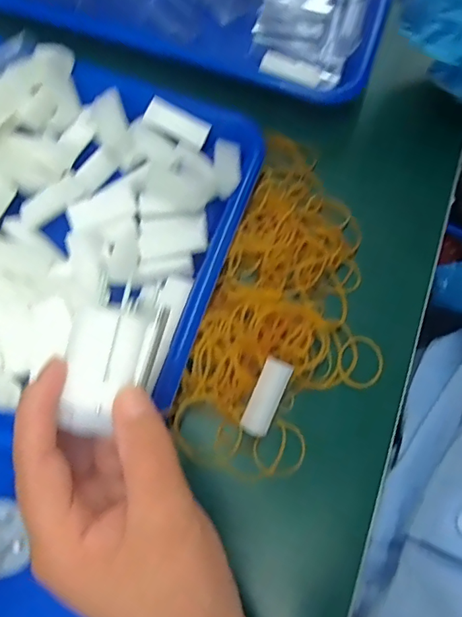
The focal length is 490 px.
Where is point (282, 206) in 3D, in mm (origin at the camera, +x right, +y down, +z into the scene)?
(36, -71, 343)

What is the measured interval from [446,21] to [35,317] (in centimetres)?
31.1

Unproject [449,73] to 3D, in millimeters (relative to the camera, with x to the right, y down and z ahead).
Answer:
(147, -158, 331)

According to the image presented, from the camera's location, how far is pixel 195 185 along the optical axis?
0.336 metres

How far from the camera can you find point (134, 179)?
0.334 m

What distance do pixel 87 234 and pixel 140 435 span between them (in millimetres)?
160

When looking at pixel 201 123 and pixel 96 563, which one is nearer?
pixel 96 563

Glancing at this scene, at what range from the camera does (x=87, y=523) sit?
0.198 m

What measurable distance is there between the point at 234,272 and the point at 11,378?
0.493ft

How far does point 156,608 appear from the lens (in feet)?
0.643

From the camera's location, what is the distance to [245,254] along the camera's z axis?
331 millimetres

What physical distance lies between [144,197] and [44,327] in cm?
10.9

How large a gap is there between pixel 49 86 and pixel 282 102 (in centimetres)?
16.7

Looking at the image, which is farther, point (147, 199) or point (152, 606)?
point (147, 199)

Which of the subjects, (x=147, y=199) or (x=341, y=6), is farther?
(x=341, y=6)

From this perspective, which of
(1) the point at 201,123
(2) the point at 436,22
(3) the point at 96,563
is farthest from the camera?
(1) the point at 201,123

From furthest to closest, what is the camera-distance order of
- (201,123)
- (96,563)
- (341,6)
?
(341,6)
(201,123)
(96,563)

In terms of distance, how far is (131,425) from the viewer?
20.7cm

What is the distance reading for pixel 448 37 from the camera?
306 millimetres

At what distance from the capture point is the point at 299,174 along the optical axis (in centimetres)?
36.6

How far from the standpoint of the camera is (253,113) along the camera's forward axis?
0.385m

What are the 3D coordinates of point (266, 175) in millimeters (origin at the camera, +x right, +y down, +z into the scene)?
(25, -94, 346)

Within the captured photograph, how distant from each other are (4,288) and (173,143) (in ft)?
0.495
